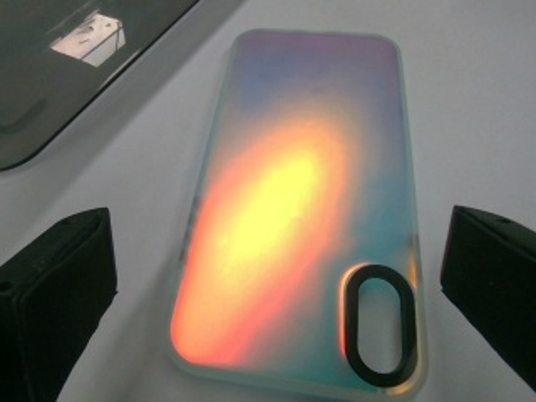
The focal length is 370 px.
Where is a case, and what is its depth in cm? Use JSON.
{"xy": [300, 292], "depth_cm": 11.5}
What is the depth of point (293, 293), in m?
0.115
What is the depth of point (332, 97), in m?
0.153
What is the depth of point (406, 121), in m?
0.149
